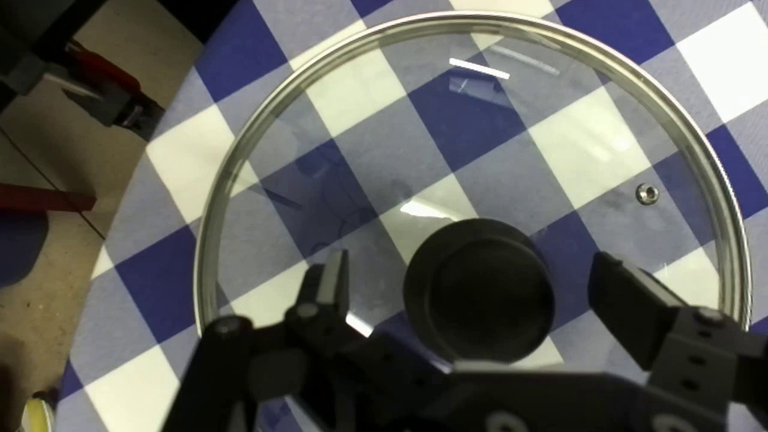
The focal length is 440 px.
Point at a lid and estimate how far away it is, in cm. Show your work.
Pixel: (470, 114)
Endpoints: (229, 153), (740, 219)
Span in pixels = sqrt((740 - 229)**2 + (219 - 153)**2) = 515 px
True span ~ 23.5 cm
Distance = focal length * true span / span in pixels = 440 * 23.5 / 515 = 20.1 cm
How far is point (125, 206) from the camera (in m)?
0.220
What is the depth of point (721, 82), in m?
0.207
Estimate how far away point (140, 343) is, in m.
0.221
